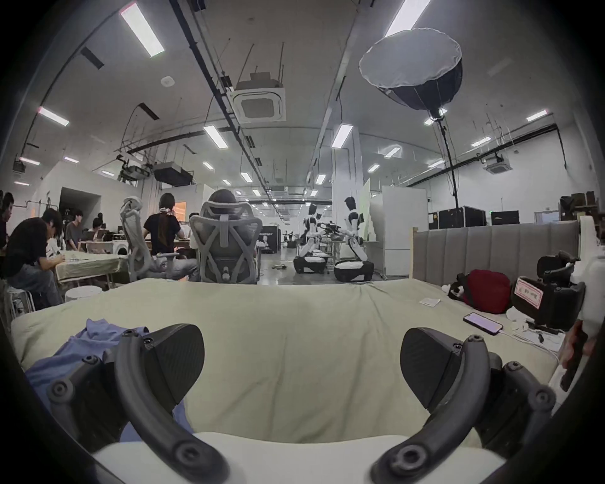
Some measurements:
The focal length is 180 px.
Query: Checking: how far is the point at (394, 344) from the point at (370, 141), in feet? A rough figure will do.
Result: I'd say 24 feet.
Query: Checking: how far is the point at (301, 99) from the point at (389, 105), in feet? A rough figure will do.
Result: I'd say 9 feet.
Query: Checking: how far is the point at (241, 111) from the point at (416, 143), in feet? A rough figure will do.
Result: I'd say 22 feet.
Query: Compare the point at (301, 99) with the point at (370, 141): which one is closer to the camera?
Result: The point at (301, 99), I think.
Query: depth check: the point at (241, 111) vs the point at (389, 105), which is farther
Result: It's the point at (389, 105).
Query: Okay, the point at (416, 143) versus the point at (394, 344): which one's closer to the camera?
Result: Going with the point at (394, 344).
